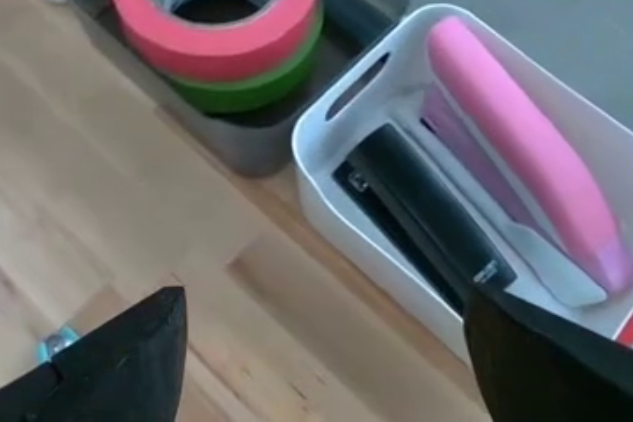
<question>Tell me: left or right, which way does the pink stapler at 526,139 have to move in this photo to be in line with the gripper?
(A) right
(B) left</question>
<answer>(B)</answer>
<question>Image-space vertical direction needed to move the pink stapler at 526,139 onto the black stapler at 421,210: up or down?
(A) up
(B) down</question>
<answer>(B)</answer>
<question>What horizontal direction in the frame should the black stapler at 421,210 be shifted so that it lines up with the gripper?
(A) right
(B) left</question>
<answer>(B)</answer>
